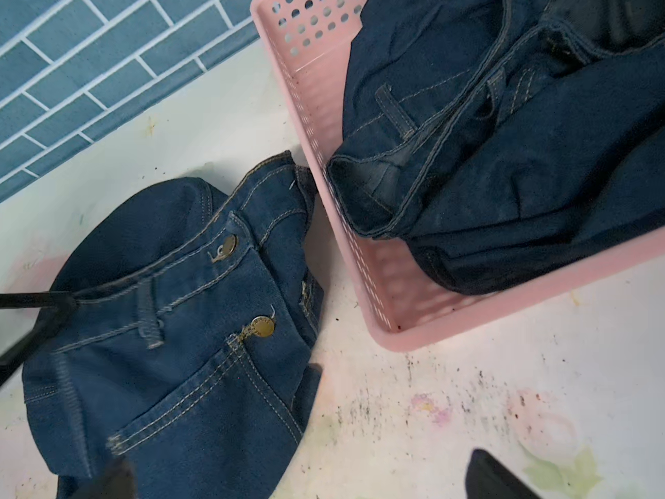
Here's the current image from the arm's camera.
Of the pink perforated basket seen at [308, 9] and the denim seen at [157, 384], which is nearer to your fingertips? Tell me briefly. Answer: The denim is the nearer one.
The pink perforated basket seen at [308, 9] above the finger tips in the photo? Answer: Yes.
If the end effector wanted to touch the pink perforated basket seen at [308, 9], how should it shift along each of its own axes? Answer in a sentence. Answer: Move 20 mm to the right, 150 mm up and 367 mm forward.
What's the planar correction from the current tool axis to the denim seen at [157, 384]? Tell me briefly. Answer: Go 97 mm to the left and 97 mm down.
